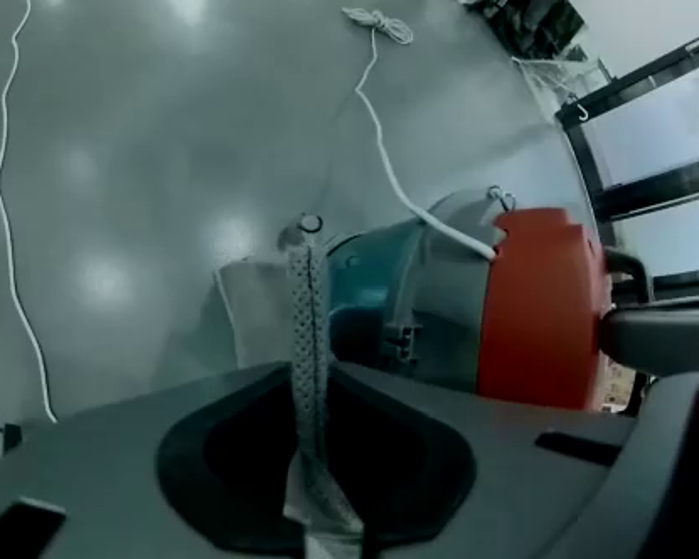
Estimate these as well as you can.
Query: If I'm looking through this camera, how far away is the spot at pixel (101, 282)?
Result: Approximately 311 millimetres
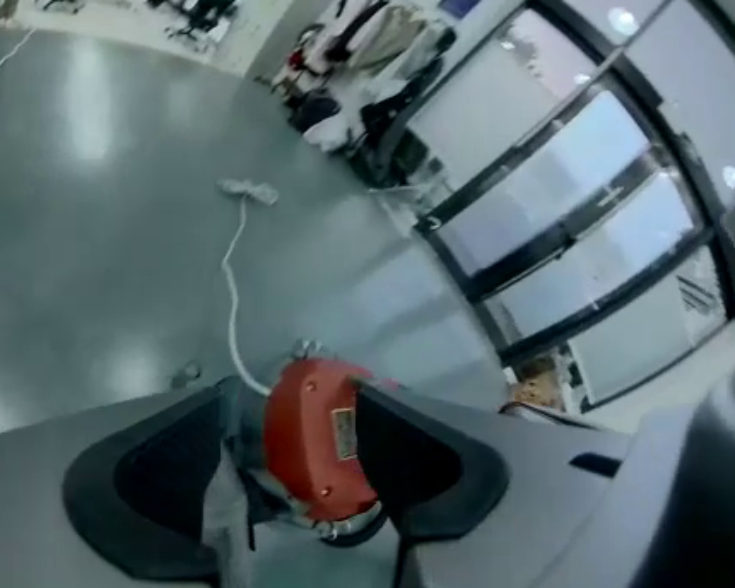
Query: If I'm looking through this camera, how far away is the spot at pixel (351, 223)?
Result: Approximately 1645 millimetres
